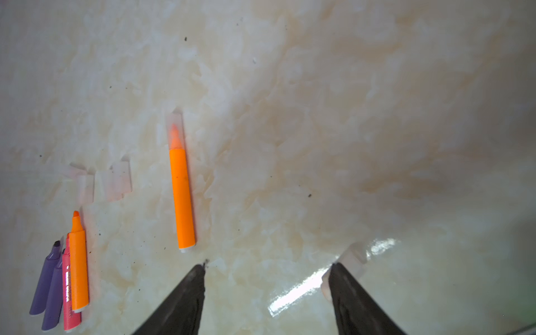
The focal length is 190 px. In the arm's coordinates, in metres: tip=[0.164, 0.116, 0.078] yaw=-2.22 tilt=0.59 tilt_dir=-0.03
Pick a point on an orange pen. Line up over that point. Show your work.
Orange pen: at (174, 122)
Going straight down, the gripper lands at: (294, 230)
Gap right in the image ≈ -0.132 m
Gap up in the image ≈ 0.097 m
Image right, in the arm's axes = (cos(yaw), sin(yaw)) = (cos(-2.22), sin(-2.22)) = (-0.605, -0.797)
Image up, in the arm's axes = (-sin(yaw), cos(yaw)) = (0.797, -0.605)
Move = gap right · image right + gap up · image up = -0.132 · (-0.605, -0.797) + 0.097 · (0.797, -0.605) = (0.157, 0.047) m
Target = tip + move = (0.164, 0.116) + (0.157, 0.047) = (0.321, 0.163) m
Distance to move = √(0.157² + 0.047²) = 0.164 m
Lined up before the move (within 0.02 m)? 0.164 ≥ 0.02, so no
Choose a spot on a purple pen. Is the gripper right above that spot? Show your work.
Purple pen: at (51, 261)
Going straight down, the gripper lands at: (294, 230)
Gap right in the image ≈ -0.350 m
Gap up in the image ≈ -0.073 m
Image right, in the arm's axes = (cos(yaw), sin(yaw)) = (cos(-2.22), sin(-2.22)) = (-0.605, -0.797)
Image up, in the arm's axes = (-sin(yaw), cos(yaw)) = (0.797, -0.605)
Move = gap right · image right + gap up · image up = -0.350 · (-0.605, -0.797) + (-0.073) · (0.797, -0.605) = (0.154, 0.323) m
Target = tip + move = (0.164, 0.116) + (0.154, 0.323) = (0.318, 0.439) m
Distance to move = √(0.154² + 0.323²) = 0.358 m
Lined up (within 0.02 m)? 0.358 ≥ 0.02, so no
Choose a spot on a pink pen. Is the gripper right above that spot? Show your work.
Pink pen: at (71, 318)
Going straight down, the gripper lands at: (294, 230)
Gap right in the image ≈ -0.300 m
Gap up in the image ≈ -0.137 m
Image right, in the arm's axes = (cos(yaw), sin(yaw)) = (cos(-2.22), sin(-2.22)) = (-0.605, -0.797)
Image up, in the arm's axes = (-sin(yaw), cos(yaw)) = (0.797, -0.605)
Move = gap right · image right + gap up · image up = -0.300 · (-0.605, -0.797) + (-0.137) · (0.797, -0.605) = (0.072, 0.322) m
Target = tip + move = (0.164, 0.116) + (0.072, 0.322) = (0.236, 0.438) m
Distance to move = √(0.072² + 0.322²) = 0.330 m
Lined up (within 0.02 m)? 0.330 ≥ 0.02, so no
